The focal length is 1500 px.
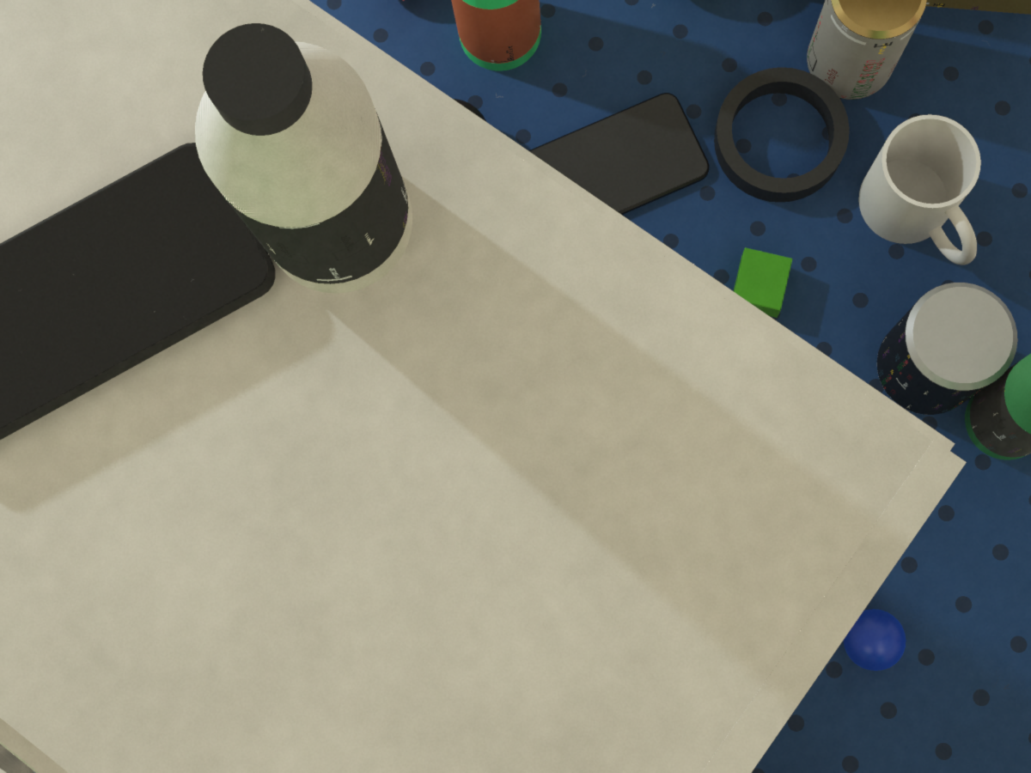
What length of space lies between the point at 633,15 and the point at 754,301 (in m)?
0.252

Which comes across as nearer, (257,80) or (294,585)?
(257,80)

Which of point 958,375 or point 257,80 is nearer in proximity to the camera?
point 257,80

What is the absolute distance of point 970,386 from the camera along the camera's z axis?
0.995 meters

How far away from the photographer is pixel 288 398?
1.881 feet

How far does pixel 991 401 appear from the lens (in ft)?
3.365

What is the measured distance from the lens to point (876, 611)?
1049 millimetres

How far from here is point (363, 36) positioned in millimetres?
1175

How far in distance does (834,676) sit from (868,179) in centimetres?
36.1

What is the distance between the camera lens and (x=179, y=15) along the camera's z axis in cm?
60.4

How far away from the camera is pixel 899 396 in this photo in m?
1.079

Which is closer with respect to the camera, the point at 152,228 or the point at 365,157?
the point at 365,157

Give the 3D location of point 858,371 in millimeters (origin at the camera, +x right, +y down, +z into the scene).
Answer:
(254, -11, 1109)

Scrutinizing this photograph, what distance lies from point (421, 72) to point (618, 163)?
0.563 feet

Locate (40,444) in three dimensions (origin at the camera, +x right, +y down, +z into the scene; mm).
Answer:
(-182, 22, 575)

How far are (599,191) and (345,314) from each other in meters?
0.584

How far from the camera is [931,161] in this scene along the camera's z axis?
3.668 feet
